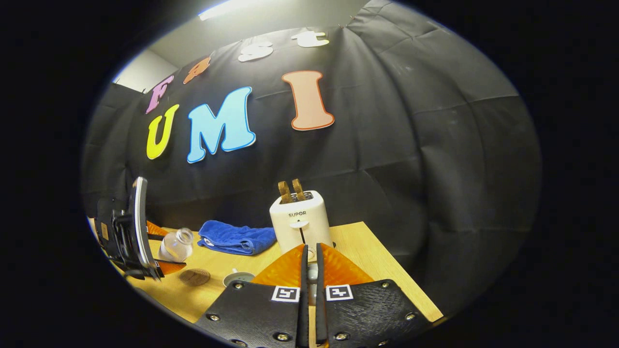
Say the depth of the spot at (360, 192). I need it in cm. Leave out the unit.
53.9
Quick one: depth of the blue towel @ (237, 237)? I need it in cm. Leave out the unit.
45.0
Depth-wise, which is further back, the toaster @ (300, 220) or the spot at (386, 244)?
spot at (386, 244)
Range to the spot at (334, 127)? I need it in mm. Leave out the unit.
541
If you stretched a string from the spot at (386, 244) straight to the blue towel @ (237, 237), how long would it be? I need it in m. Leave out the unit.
0.546
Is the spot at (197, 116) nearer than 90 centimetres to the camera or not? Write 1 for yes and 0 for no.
1
